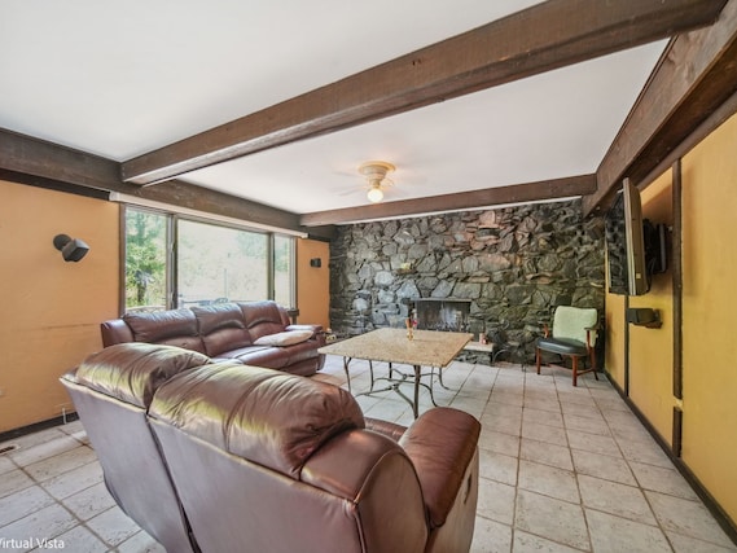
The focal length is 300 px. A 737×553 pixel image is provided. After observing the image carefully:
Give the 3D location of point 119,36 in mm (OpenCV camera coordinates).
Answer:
(-1134, -1100, 1437)

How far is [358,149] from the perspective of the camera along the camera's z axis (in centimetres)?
258

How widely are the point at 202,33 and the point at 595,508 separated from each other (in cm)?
308

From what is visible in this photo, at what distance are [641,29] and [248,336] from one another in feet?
13.0

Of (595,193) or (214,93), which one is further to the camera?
(595,193)

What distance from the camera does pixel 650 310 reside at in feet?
7.24

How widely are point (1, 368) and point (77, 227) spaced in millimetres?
1241

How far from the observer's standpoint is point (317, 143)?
98.2 inches

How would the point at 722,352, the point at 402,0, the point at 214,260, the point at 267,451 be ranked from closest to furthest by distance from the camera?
the point at 267,451 → the point at 402,0 → the point at 722,352 → the point at 214,260

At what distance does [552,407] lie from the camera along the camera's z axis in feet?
9.19

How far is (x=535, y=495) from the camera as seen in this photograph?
1.68 metres

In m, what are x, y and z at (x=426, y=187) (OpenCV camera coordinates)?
(0.72, -1.08, 3.59)

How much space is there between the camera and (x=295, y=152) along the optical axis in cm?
269

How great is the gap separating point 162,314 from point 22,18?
7.76 feet

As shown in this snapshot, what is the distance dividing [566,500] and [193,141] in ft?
11.3

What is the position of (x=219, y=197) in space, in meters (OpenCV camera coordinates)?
(-1.88, -1.01, 3.92)

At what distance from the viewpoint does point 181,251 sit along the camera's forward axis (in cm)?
377

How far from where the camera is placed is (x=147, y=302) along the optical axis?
3.43 m

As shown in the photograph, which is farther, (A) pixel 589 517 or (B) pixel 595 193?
(B) pixel 595 193

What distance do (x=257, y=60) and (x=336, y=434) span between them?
1.78 meters

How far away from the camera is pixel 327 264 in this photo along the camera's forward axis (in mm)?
5980

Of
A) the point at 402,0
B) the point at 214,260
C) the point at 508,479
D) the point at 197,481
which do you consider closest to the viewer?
the point at 197,481

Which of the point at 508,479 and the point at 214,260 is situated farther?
the point at 214,260
